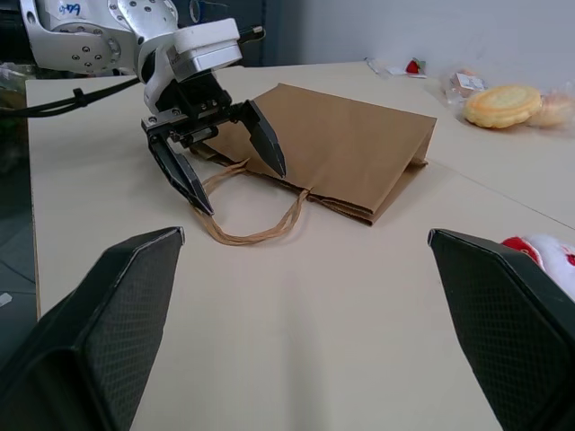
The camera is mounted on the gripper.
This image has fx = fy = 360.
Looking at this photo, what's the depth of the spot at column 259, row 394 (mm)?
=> 177 millimeters
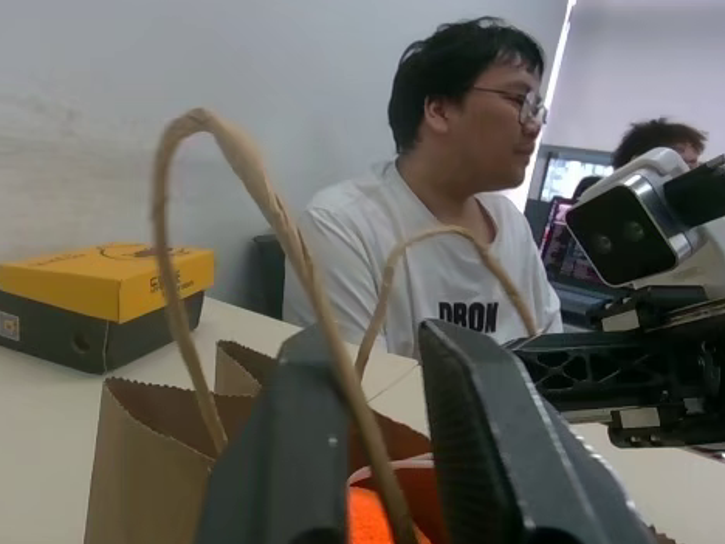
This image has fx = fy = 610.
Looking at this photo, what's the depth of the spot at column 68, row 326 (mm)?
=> 573 millimeters
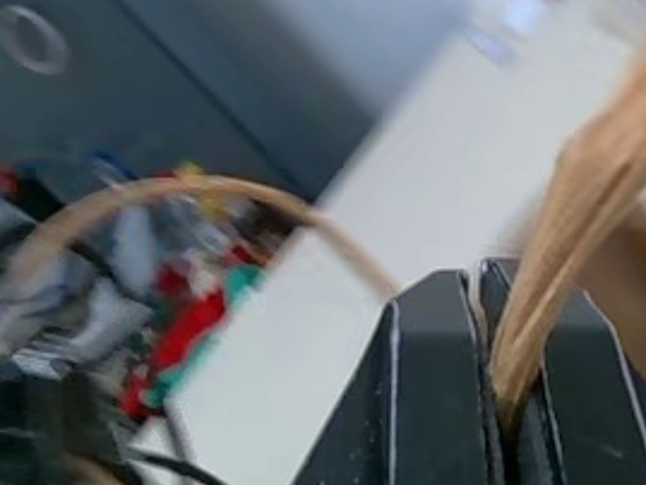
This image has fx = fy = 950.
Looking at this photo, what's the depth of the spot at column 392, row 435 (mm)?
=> 67 millimeters
